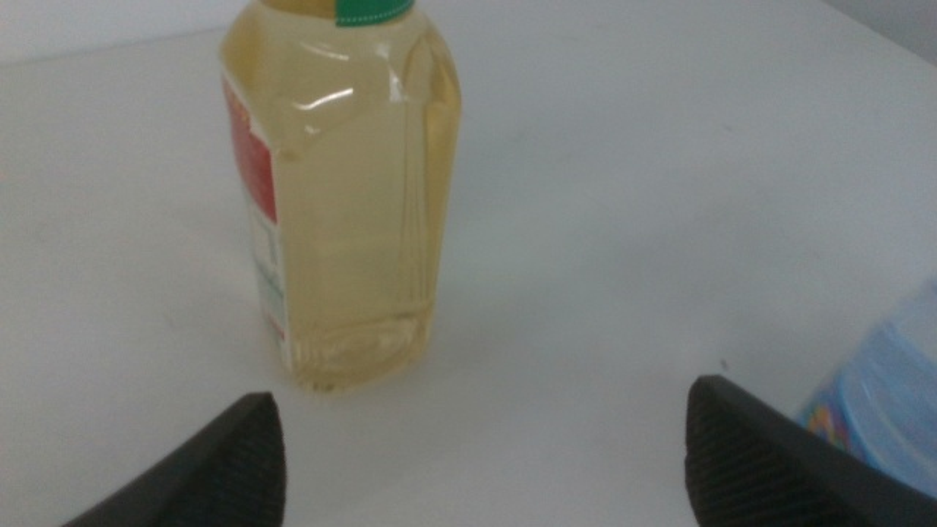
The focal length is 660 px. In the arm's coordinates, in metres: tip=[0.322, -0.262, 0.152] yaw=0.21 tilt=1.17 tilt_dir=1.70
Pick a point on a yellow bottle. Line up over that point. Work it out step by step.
Yellow bottle: pixel (344, 191)
Where the gripper would land: below the image
Error right in the image ≈ -0.035 m
Error up in the image ≈ 0.088 m
Image right, in the arm's axes = (cos(yaw), sin(yaw)) = (cos(0.21), sin(0.21)) = (0.978, 0.208)
Image up, in the arm's axes = (-sin(yaw), cos(yaw)) = (-0.208, 0.978)
Move = error right · image right + error up · image up = -0.035 · (0.978, 0.208) + 0.088 · (-0.208, 0.978) = (-0.053, 0.079) m
Goal = tip + move = (0.322, -0.262) + (-0.053, 0.079) = (0.269, -0.183) m
Length of the move = √((-0.053)² + 0.079²) = 0.095 m
Lined up before the move (within 0.02 m)? 0.095 ≥ 0.02, so no
